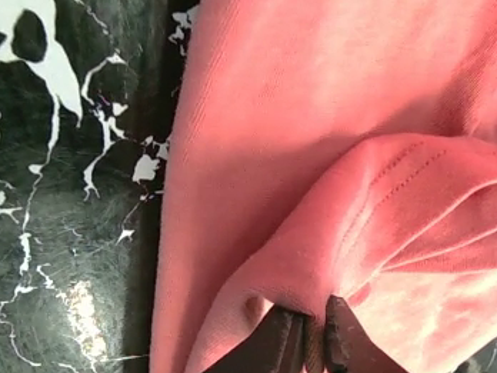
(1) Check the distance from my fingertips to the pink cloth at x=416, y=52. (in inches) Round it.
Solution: 3 inches from the fingertips.
